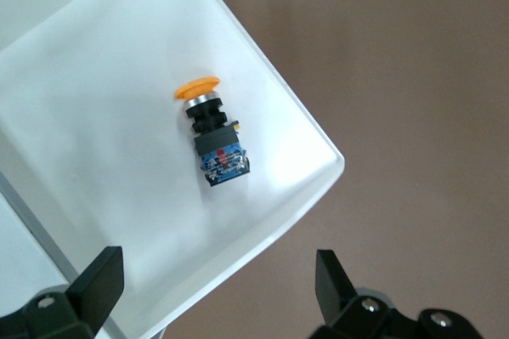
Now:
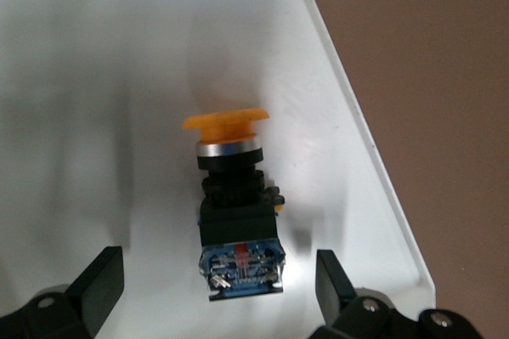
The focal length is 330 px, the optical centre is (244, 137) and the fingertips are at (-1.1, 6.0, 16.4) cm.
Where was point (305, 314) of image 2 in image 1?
[267, 183]
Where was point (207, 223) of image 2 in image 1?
[199, 143]
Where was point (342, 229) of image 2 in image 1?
[280, 137]
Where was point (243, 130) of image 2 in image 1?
[207, 88]
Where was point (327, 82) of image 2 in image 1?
[251, 57]
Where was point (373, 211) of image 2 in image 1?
[296, 123]
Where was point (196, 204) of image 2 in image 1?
[192, 144]
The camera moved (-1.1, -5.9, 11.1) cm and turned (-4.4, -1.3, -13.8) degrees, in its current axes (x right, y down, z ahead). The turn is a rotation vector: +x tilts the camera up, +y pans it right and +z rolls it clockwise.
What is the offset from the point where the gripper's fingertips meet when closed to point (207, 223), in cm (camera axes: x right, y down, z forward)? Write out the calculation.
In image 1: (199, 143)
Lens distortion: small
Corrected for the turn = (199, 143) rotated by (4.4, 1.3, 13.8) degrees = (209, 108)
Disparity in y = 108 - 223 = -115 px
Pixels from centre = 108 - 137 = -29 px
Depth = (focal length × move down - pixels from centre × move ahead) / disparity = (330 × (-5.9) - (-29) × 11.1) / (-115) = (-1947 - (-321.9)) / (-115) = -1625.1 / (-115) = 14.1 cm
Right of the camera = (x - centre x) × depth / focal length = (207 - 244) × 14.1 / 330 = -1.6 cm
Down from the camera = (y - centre y) × depth / focal length = (223 - 137) × 14.1 / 330 = 3.7 cm
Offset = (right, down, depth) - fingertips = (-1.6, 3.7, 14.1) - (-1.1, 6.0, 16.4) = (-0.5, -2.3, -2.3) cm
Between the fingers? no
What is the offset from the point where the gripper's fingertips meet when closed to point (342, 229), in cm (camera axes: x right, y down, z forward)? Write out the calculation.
In image 1: (280, 137)
Lens distortion: small
Corrected for the turn = (280, 137) rotated by (4.4, 1.3, 13.8) degrees = (290, 121)
Disparity in y = 121 - 229 = -108 px
Pixels from centre = 121 - 137 = -16 px
Depth = (focal length × move down - pixels from centre × move ahead) / disparity = (330 × (-5.9) - (-16) × 11.1) / (-108) = (-1947 - (-177.6)) / (-108) = -1769.4 / (-108) = 16.4 cm
Right of the camera = (x - centre x) × depth / focal length = (342 - 244) × 16.4 / 330 = 4.9 cm
Down from the camera = (y - centre y) × depth / focal length = (229 - 137) × 16.4 / 330 = 4.6 cm
Offset = (right, down, depth) - fingertips = (4.9, 4.6, 16.4) - (-1.1, 6.0, 16.4) = (6.0, -1.4, 0.0) cm
Between the fingers? no
